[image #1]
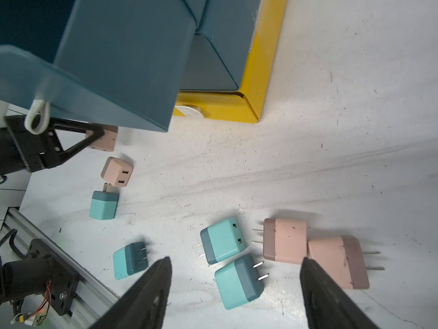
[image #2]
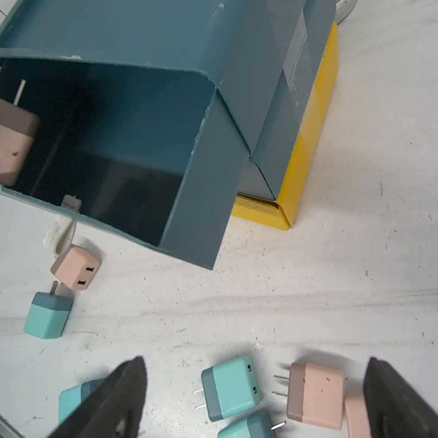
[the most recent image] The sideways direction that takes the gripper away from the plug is left.
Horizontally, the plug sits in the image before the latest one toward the left.
